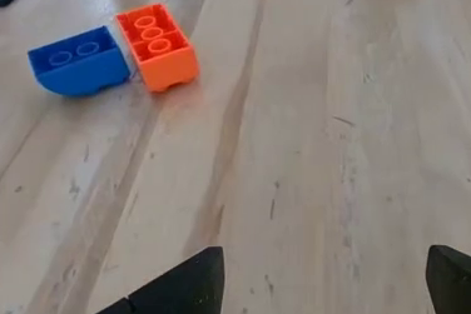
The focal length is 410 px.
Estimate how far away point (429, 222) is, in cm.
17.4
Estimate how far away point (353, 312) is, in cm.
15.2
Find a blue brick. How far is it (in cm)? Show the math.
Position in the image: (78, 65)
Edge pixels: (38, 80), (120, 52)
Apparent span = √((120 − 38)² + (80 − 52)²) = 87 px
Real span ≈ 4.7 cm
Distance from the camera = focal length × real span ÷ apparent span = 410 × 4.7 ÷ 87 = 22.1 cm
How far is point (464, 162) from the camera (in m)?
0.194
